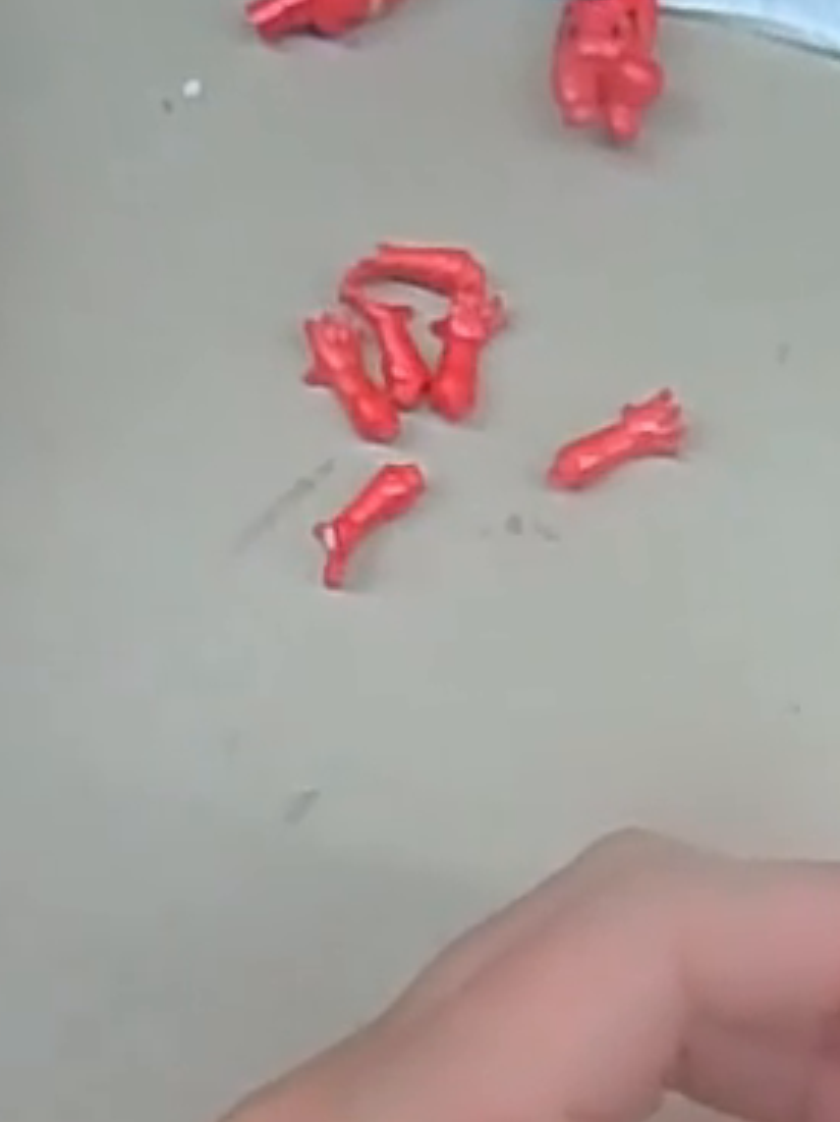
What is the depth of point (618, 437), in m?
0.315
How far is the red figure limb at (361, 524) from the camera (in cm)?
31.2
